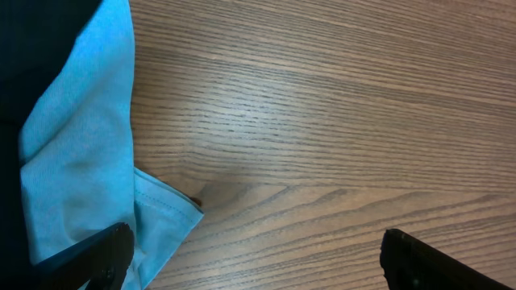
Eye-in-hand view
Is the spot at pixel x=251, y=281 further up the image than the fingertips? No.
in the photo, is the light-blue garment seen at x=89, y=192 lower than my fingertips No.
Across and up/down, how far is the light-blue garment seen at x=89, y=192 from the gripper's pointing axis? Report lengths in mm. Move the gripper 105 mm to the left and 25 mm down.
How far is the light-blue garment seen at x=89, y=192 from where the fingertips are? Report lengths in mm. My estimate: 124 mm.
